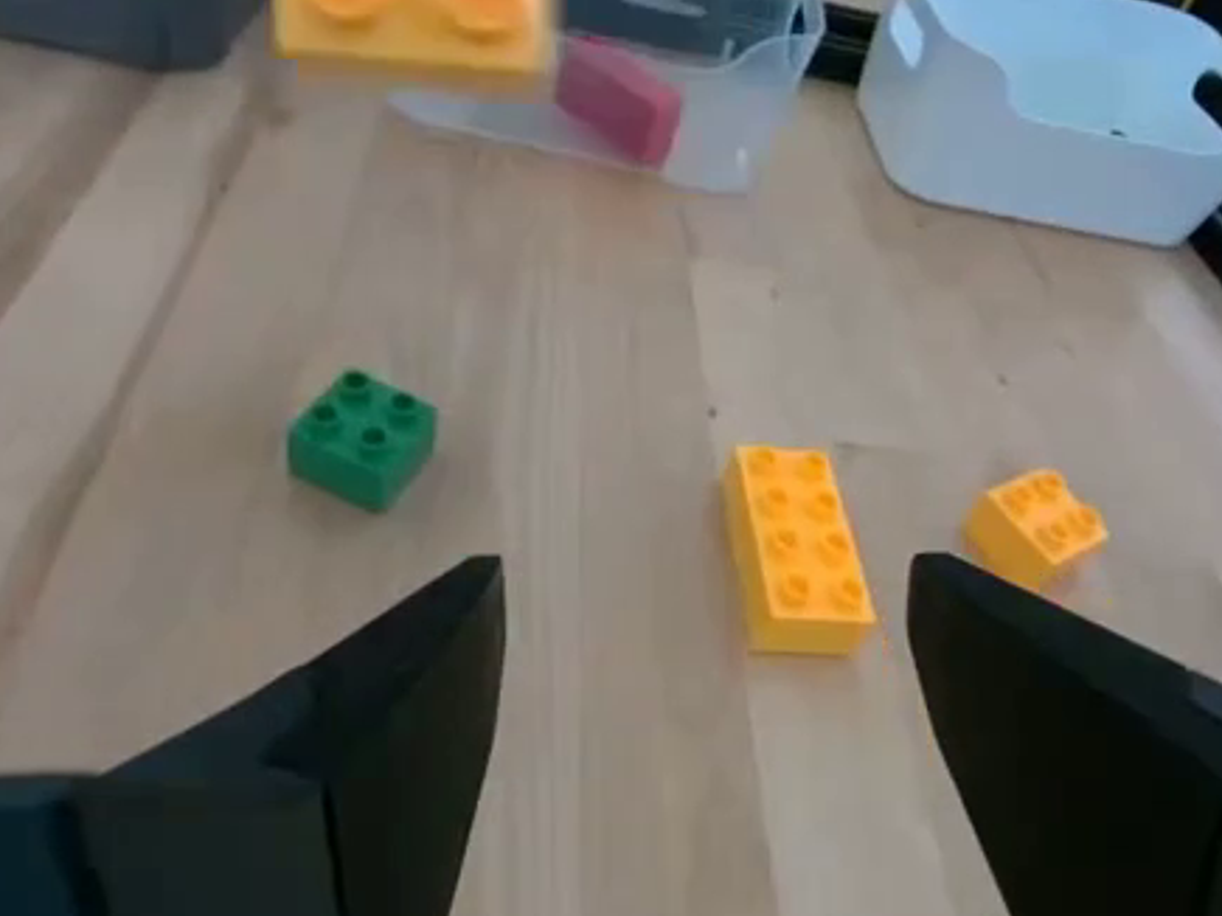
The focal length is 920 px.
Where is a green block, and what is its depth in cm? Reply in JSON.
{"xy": [363, 442], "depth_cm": 24.6}
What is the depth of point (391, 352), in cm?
29.4
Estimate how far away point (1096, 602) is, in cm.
28.8
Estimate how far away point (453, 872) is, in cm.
8.7
